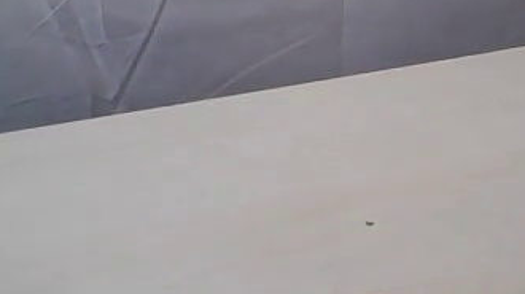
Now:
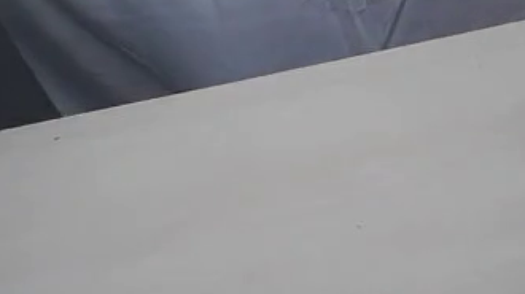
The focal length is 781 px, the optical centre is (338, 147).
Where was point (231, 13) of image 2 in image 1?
out of view
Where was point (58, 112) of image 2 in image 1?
out of view
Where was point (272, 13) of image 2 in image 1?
out of view
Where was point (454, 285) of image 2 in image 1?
out of view
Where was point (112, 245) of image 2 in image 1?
out of view
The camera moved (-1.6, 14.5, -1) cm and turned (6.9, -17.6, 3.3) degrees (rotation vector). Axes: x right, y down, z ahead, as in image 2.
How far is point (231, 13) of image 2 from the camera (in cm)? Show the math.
Same point in image 1: out of view, so can't triangulate
Estimated depth ≈ 81.2 cm
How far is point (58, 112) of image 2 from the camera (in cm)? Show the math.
Same point in image 1: out of view, so can't triangulate
Estimated depth ≈ 91.3 cm
